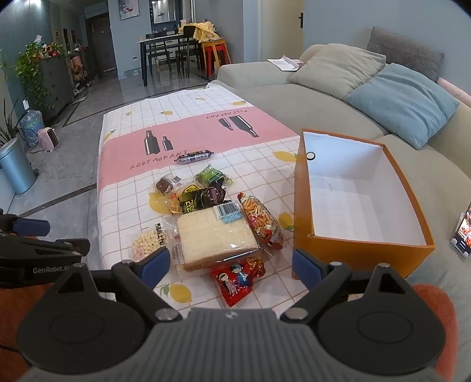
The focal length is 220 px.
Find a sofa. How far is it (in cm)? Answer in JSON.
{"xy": [309, 97], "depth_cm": 95.3}
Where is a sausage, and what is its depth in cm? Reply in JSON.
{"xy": [195, 155], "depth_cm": 56.4}
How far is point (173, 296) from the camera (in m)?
0.314
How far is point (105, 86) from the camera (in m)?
3.399
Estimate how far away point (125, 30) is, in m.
3.275
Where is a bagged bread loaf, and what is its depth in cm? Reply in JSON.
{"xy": [215, 235], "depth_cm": 34.0}
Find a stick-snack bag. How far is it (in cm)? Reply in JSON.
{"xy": [260, 223], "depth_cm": 33.8}
